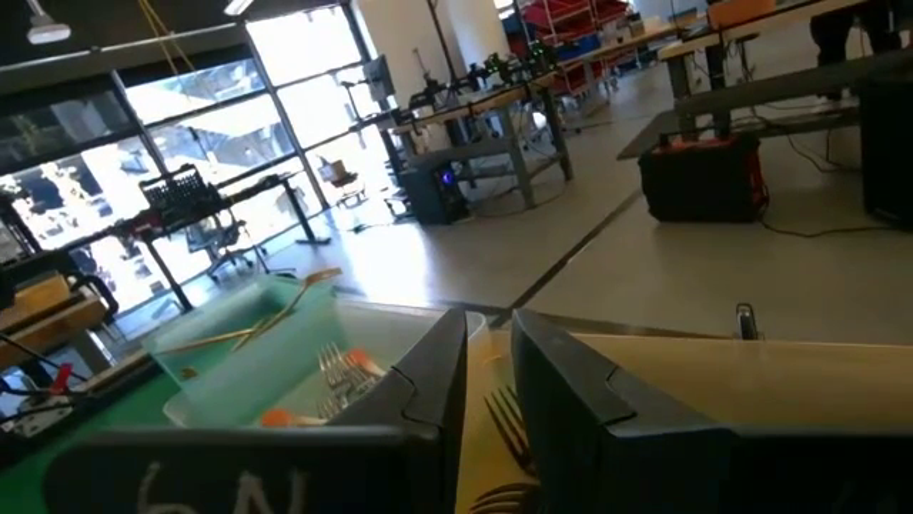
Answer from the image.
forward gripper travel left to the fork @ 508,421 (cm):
16
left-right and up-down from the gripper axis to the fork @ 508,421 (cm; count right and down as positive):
+3, +16
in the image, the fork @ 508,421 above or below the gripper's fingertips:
below
